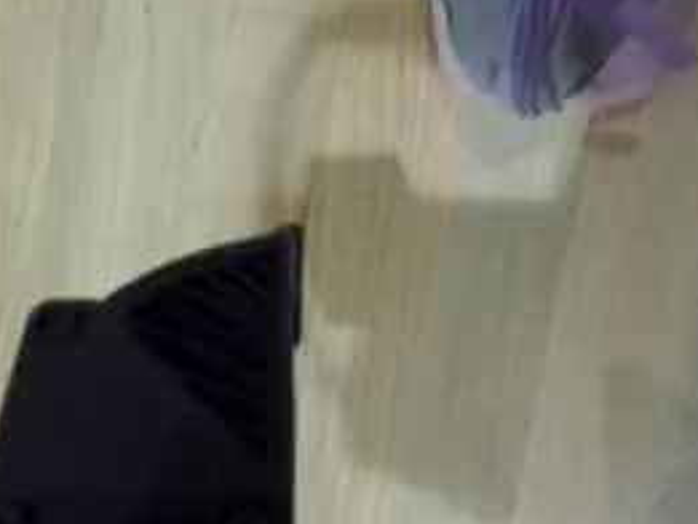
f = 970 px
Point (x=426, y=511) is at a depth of 36.0 cm.
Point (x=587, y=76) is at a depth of 29.6 cm.
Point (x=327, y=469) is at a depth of 36.5 cm.
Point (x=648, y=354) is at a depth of 33.6 cm.
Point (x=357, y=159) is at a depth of 34.7 cm.
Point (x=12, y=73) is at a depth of 37.1 cm.
